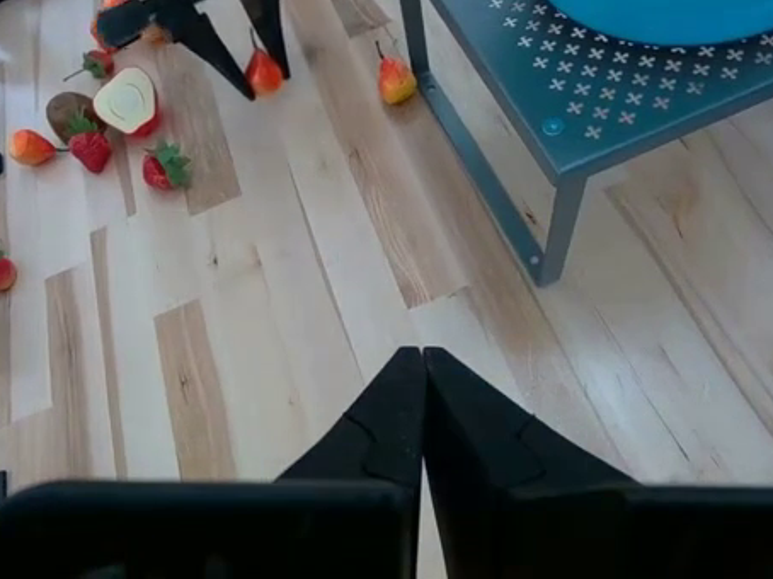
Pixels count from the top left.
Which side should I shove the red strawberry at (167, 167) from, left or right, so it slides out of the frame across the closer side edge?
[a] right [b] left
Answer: a
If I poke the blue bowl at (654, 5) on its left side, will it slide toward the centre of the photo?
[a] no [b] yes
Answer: a
